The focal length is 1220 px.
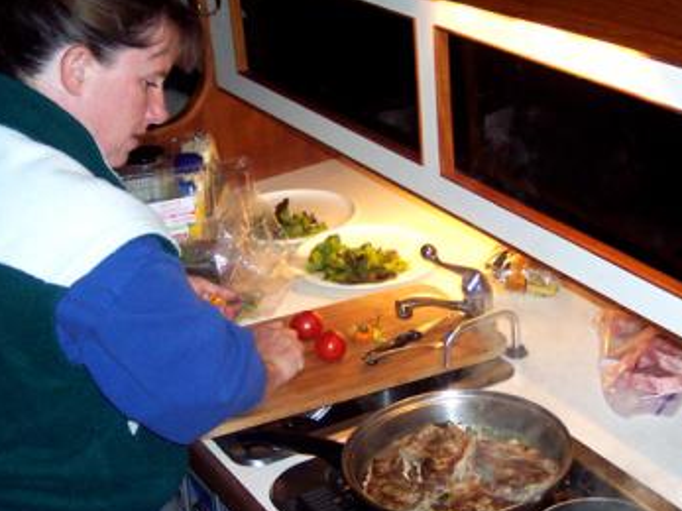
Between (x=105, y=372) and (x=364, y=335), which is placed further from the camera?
(x=364, y=335)

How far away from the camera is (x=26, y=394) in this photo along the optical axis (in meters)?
1.54

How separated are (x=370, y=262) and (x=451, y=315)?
0.29m

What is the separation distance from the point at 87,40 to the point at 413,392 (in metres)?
0.78

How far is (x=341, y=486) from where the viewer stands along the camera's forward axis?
5.71 ft

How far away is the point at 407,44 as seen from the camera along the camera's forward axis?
1.88 m

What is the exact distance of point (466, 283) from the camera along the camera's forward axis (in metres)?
2.12

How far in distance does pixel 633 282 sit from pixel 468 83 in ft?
1.41

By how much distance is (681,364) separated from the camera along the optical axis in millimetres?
1875

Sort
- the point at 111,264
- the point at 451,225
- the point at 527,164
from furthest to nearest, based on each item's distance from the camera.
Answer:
the point at 451,225 → the point at 527,164 → the point at 111,264

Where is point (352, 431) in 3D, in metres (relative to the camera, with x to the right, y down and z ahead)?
(0.02, 0.27, 1.84)

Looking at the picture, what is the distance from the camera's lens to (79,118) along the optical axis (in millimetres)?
1633

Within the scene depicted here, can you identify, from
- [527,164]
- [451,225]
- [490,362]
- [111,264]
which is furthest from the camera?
[451,225]

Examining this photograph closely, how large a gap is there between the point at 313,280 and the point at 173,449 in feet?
2.31

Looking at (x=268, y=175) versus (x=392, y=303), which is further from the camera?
(x=268, y=175)

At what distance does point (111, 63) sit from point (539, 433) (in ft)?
2.61

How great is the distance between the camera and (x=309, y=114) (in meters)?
2.29

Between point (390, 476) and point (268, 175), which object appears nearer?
point (390, 476)

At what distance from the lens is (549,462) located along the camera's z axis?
1.72m

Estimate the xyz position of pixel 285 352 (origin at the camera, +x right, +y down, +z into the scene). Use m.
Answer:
(-0.09, 0.15, 1.92)

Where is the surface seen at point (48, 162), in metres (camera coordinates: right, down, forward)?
(-0.36, -0.11, 1.50)

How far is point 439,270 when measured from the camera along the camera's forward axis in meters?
2.37

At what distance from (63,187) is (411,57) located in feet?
2.13
